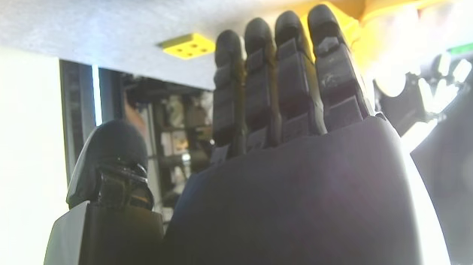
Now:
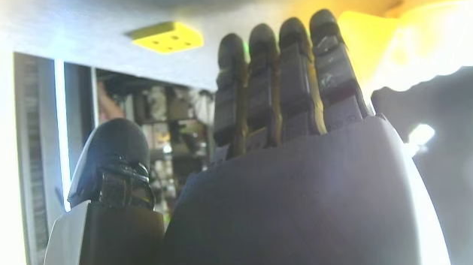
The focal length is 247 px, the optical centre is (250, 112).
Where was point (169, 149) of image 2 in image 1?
[187, 156]
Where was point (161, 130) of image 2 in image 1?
[179, 137]
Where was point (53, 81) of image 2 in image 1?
[91, 88]
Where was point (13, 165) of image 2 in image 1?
[61, 158]
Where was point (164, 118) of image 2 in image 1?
[182, 125]
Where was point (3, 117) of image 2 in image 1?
[53, 119]
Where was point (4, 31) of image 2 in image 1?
[71, 45]
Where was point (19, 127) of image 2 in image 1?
[66, 127]
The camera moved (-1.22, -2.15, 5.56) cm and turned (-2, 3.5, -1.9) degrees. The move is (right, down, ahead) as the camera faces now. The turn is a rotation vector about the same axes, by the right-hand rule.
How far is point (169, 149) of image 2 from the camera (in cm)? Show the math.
In image 1: (187, 156)
Lens distortion: small
With the camera's turn undone = (187, 156) rotated by (2, -3.5, 1.9) degrees = (170, 145)
Shift in y = 145 - 149 = -4 px, too small to triangulate
Depth by eye ≈ 150.3 cm
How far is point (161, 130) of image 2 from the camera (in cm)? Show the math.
In image 1: (179, 137)
Lens distortion: small
With the camera's turn undone = (179, 137) rotated by (2, -3.5, 1.9) degrees = (162, 126)
Shift in y = 126 - 130 = -4 px, too small to triangulate
Depth by eye ≈ 150.4 cm
